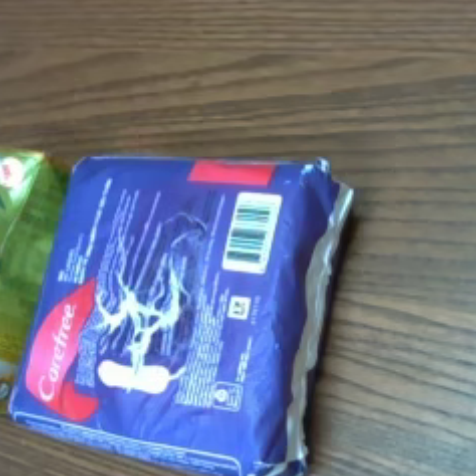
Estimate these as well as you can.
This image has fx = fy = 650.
<question>Tell me the width of the packet at column 181, row 308 in the real world. Report lengths in m.</question>
<answer>I'd put it at 0.122 m.</answer>
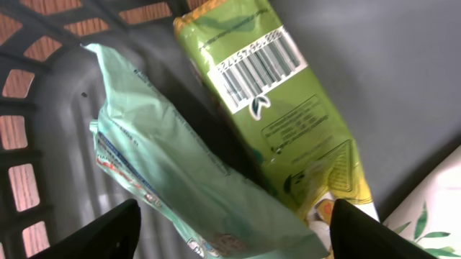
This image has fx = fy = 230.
<question>Tell me the width of the barcode at column 252, row 72 in the real world. Report lengths in m.</question>
<answer>I'd put it at 0.019 m.</answer>
